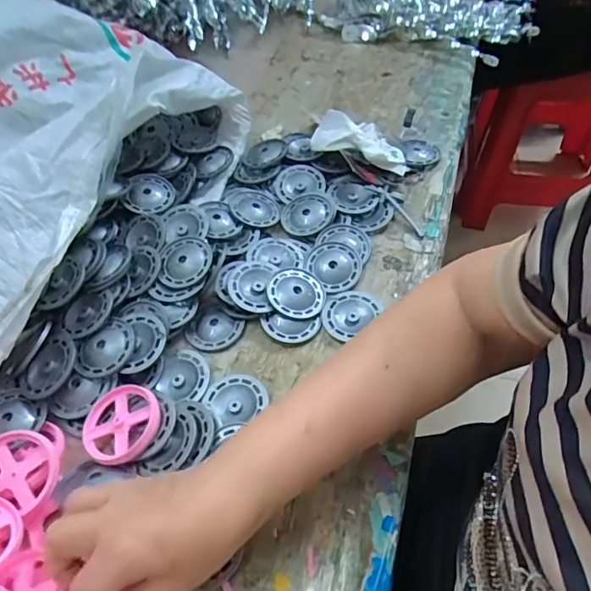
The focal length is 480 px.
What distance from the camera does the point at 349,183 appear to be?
0.553m

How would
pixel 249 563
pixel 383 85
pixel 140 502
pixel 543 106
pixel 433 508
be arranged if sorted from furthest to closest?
1. pixel 543 106
2. pixel 383 85
3. pixel 433 508
4. pixel 249 563
5. pixel 140 502

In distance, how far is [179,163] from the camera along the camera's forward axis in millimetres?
564

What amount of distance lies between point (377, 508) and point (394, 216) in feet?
0.991

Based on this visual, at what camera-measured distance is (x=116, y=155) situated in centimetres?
45.8

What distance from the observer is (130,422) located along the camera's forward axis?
390 mm

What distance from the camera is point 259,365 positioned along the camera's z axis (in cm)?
43.9

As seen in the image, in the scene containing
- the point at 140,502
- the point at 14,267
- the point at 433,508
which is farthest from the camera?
the point at 433,508

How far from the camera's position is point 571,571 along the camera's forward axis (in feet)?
0.685

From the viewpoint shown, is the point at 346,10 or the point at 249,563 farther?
the point at 346,10

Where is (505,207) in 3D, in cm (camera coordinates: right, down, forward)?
(51.9, -21.9, 119.6)

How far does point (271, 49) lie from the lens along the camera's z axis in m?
0.748

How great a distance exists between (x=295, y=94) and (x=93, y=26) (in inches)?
10.75

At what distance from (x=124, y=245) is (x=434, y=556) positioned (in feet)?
1.399

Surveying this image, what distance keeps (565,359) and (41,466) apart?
0.368 m

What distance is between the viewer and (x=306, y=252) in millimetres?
505

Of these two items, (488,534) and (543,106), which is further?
(543,106)

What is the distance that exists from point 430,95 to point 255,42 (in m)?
0.293

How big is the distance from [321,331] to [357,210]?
155 millimetres

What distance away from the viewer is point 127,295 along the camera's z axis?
0.469m

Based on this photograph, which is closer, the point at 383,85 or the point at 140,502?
the point at 140,502

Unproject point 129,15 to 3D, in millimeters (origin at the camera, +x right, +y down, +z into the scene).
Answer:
(-254, -429, 740)

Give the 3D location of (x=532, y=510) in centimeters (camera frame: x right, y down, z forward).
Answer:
(11.3, 10.3, 23.1)
